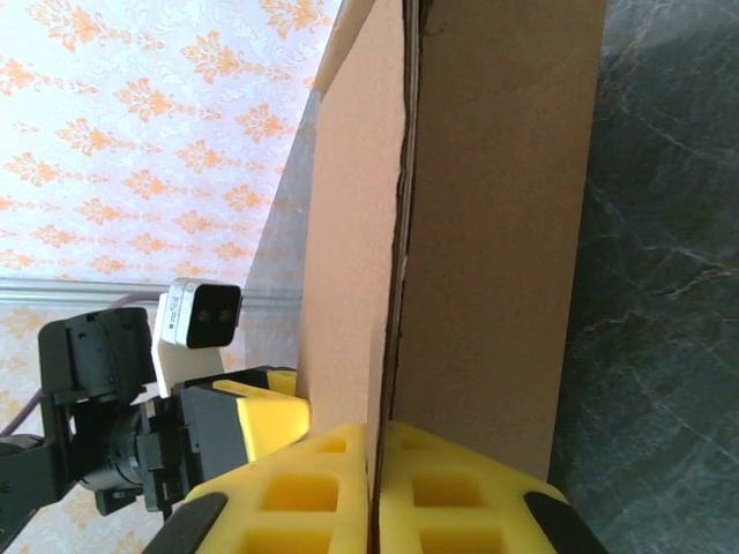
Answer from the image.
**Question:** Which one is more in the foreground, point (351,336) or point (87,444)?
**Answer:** Point (351,336).

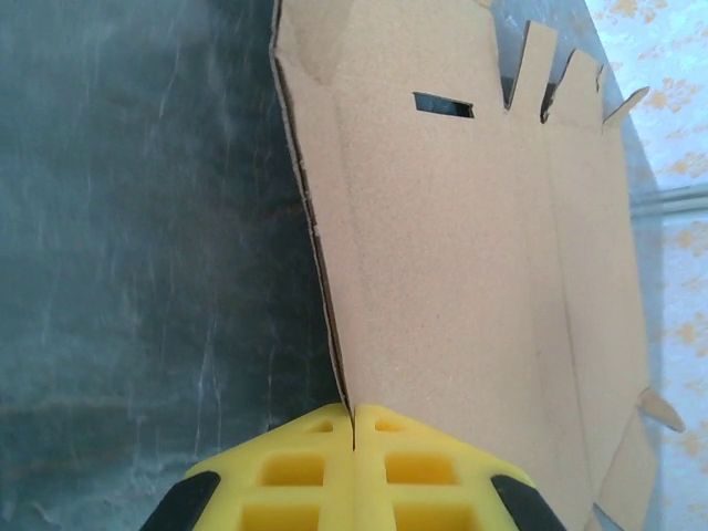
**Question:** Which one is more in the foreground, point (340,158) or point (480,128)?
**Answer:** Point (340,158).

